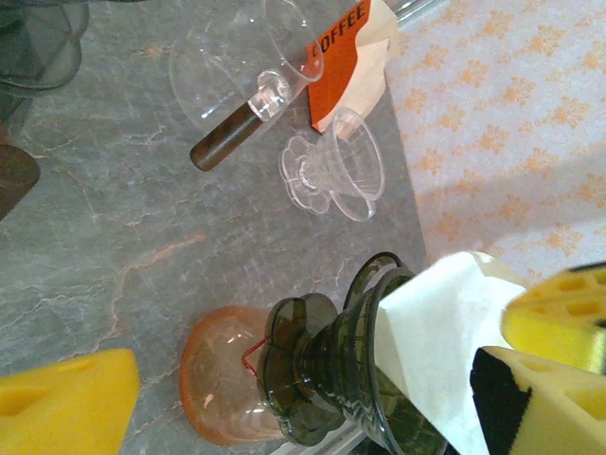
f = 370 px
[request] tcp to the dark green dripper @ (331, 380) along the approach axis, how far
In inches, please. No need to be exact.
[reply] 3 in
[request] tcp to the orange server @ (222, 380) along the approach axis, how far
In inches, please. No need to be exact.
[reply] 6 in
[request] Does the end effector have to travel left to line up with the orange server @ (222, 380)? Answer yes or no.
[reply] Yes
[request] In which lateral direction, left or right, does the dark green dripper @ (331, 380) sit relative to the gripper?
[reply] Right
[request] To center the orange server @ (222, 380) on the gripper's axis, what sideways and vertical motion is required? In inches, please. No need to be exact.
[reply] 2 in to the left, 6 in down
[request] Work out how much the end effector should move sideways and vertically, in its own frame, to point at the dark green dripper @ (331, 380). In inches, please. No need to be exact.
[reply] 1 in to the right, 3 in down
